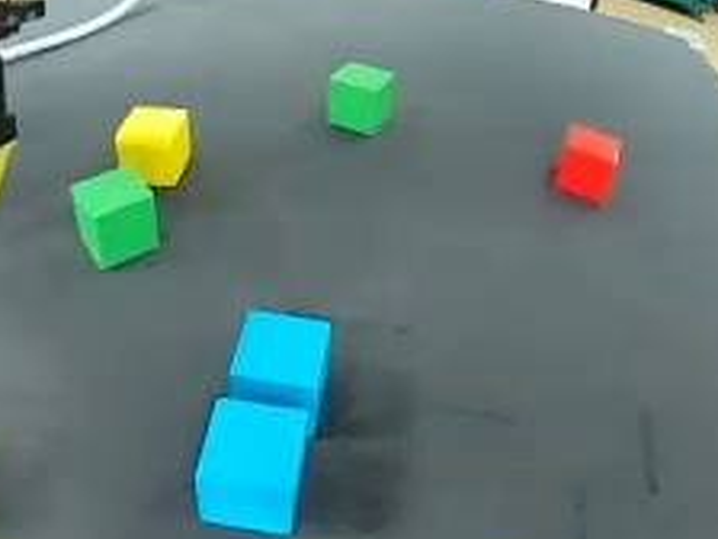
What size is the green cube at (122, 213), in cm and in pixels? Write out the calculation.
Actual span ≈ 3.7 cm
Edge pixels: (78, 232), (155, 201)
Span in the image = √((155 − 78)² + (232 − 201)²) = 83 px
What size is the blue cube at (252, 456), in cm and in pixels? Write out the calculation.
Actual span ≈ 3.8 cm
Edge pixels: (241, 526), (260, 406)
Span in the image = √((260 − 241)² + (526 − 406)²) = 121 px
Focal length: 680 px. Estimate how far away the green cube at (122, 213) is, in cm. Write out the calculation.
Distance = focal length × actual span / span in the image = 680 × 3.7 / 83 = 30.3 cm
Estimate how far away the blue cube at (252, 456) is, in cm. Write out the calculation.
Distance = focal length × actual span / span in the image = 680 × 3.8 / 121 = 21.4 cm
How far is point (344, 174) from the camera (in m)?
0.350
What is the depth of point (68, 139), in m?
0.371
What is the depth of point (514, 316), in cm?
28.4
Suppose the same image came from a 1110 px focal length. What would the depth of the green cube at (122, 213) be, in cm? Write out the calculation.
Distance = focal length × actual span / span in the image = 1110 × 3.7 / 83 = 49.5 cm
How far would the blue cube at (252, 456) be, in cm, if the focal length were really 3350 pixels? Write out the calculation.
Distance = focal length × actual span / span in the image = 3350 × 3.8 / 121 = 105.2 cm
